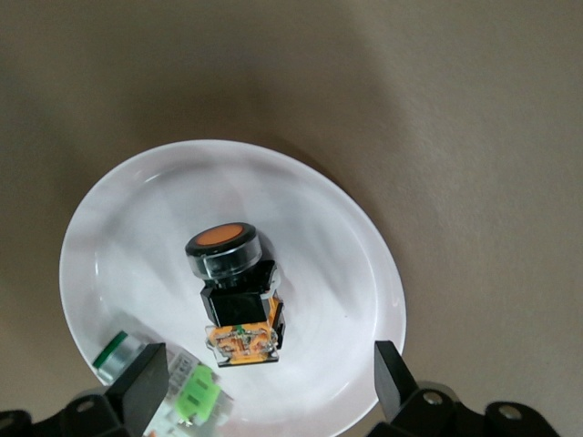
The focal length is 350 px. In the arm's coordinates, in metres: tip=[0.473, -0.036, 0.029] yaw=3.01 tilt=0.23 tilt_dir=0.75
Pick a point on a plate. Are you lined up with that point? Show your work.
Plate: at (128, 279)
Where the gripper would land: (273, 337)
Offset right in the picture ≈ -0.089 m
Offset up in the picture ≈ 0.012 m
Picture right, in the arm's axes = (cos(yaw), sin(yaw)) = (cos(3.01), sin(3.01)) = (-0.991, 0.131)
Picture up, in the arm's axes = (-sin(yaw), cos(yaw)) = (-0.131, -0.991)
Move = offset right × picture right + offset up × picture up = -0.089 × (-0.991, 0.131) + 0.012 × (-0.131, -0.991) = (0.087, -0.024) m
Goal = tip + move = (0.473, -0.036) + (0.087, -0.024) = (0.560, -0.060) m
Distance to move = √(0.087² + (-0.024)²) = 0.090 m
Lined up (within 0.02 m)? 0.090 ≥ 0.02, so no
